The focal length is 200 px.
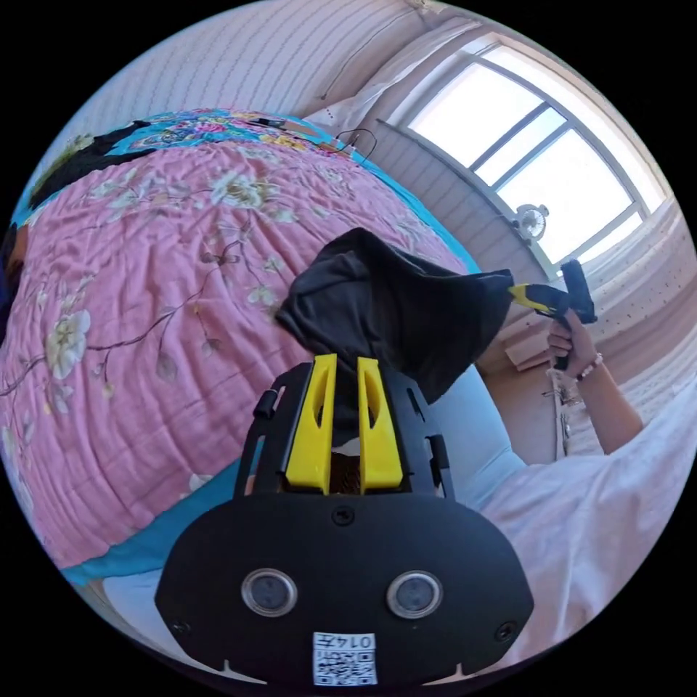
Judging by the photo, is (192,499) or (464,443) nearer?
(192,499)

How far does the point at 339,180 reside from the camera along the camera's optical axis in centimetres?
69.7

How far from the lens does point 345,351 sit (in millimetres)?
328

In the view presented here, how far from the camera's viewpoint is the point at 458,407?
1.304 ft

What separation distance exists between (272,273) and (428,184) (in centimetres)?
220.0

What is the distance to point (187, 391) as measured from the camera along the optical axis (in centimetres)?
20.6

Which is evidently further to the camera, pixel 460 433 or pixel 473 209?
pixel 473 209

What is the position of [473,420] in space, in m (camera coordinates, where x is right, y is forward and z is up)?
(0.254, 0.369, -0.134)

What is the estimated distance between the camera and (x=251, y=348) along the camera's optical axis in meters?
0.27

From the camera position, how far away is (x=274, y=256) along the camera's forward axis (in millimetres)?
359

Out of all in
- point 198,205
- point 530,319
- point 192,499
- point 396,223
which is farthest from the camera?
point 530,319

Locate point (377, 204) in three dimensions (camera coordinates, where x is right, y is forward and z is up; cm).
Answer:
(11.4, 75.9, 67.2)

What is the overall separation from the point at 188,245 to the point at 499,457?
0.72m

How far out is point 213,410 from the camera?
0.722 feet

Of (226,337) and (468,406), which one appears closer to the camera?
(226,337)

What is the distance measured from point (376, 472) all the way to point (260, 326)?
27.2 centimetres

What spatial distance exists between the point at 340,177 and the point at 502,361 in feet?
7.11

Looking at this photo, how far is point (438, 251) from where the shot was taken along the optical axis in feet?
2.74

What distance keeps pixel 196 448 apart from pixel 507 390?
2.22 meters

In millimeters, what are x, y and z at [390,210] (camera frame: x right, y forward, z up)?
(179, 797, 669)

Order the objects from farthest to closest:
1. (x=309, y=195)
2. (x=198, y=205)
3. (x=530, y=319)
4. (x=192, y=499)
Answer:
(x=530, y=319) > (x=309, y=195) > (x=198, y=205) > (x=192, y=499)

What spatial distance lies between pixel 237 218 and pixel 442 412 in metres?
0.62

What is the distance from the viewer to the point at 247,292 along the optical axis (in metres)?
0.29
